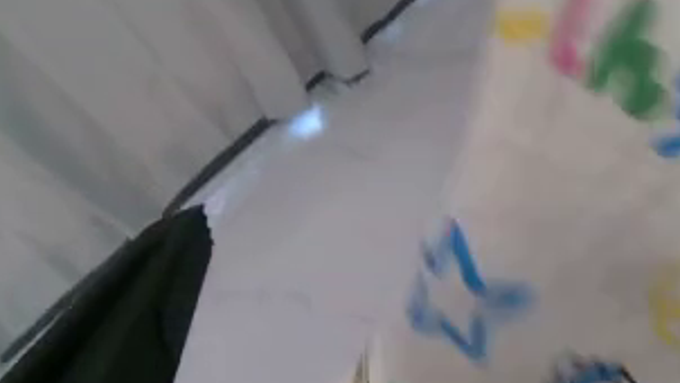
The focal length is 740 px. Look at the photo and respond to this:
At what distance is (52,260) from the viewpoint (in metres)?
1.465

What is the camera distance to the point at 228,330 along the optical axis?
131.3 centimetres

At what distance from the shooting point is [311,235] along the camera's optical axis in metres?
1.371

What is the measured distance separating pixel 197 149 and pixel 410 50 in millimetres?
489

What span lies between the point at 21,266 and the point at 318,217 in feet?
1.854

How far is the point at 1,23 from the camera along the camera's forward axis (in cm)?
124.1

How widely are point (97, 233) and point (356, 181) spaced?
516 mm

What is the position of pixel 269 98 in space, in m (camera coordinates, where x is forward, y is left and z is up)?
(1.521, 0.136, 0.185)

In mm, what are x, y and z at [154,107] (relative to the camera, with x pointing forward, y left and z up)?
(1458, 347, 157)

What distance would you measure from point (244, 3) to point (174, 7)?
12.5 cm

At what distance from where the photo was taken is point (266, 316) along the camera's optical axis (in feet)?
4.265

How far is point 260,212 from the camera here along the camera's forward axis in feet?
4.772

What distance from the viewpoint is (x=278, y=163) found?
1.517 meters

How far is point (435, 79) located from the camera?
4.902 ft

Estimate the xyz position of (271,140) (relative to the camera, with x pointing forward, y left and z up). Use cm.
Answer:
(155.8, 13.6, 10.2)

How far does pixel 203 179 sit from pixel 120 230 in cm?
19.9

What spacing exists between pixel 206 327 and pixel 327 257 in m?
0.251

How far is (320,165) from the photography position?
1472 mm
